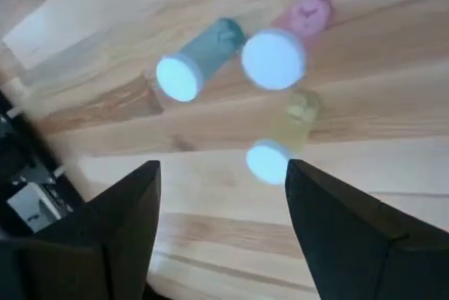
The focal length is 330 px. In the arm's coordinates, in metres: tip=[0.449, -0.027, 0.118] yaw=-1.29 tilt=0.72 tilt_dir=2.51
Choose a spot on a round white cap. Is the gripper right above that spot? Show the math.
Round white cap: at (179, 75)
Spot straight below the gripper: (336, 31)
Gap right in the picture ≈ -0.055 m
Gap up in the picture ≈ -0.012 m
Picture right, in the arm's axes = (cos(yaw), sin(yaw)) = (cos(-1.29), sin(-1.29)) = (0.277, -0.961)
Picture up, in the arm's axes = (-sin(yaw), cos(yaw)) = (0.961, 0.277)
Move = gap right * picture right + gap up * picture up = -0.055 * (0.277, -0.961) + (-0.012) * (0.961, 0.277) = (-0.027, 0.050) m
Target = tip + move = (0.449, -0.027) + (-0.027, 0.050) = (0.422, 0.023) m
Length of the move = sqrt((-0.027)^2 + 0.050^2) = 0.057 m
Lined up (within 0.02 m)? 0.057 >= 0.02, so no
